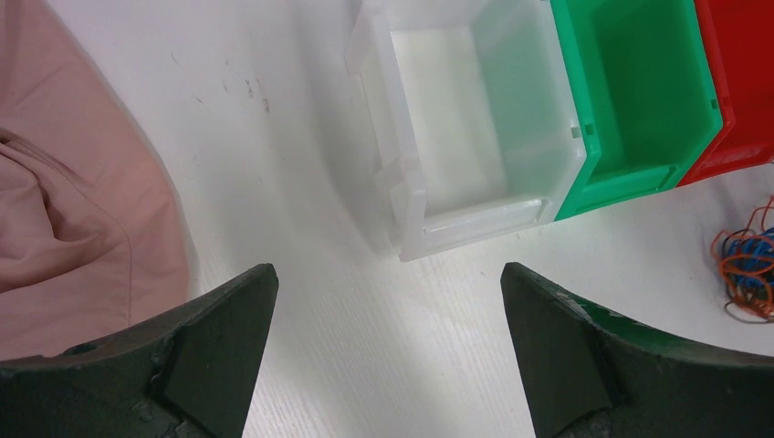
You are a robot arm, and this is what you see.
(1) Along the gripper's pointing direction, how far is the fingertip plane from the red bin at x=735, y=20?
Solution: It's 27.7 centimeters.
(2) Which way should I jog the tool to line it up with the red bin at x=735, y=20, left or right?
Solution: The answer is right.
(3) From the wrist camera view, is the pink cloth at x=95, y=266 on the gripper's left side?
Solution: yes
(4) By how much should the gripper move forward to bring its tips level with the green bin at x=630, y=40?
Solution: Something like 23.3 centimeters.
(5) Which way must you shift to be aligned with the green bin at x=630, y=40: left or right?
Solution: It's right for the green bin at x=630, y=40.
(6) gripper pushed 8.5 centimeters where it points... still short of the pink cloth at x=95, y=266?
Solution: no
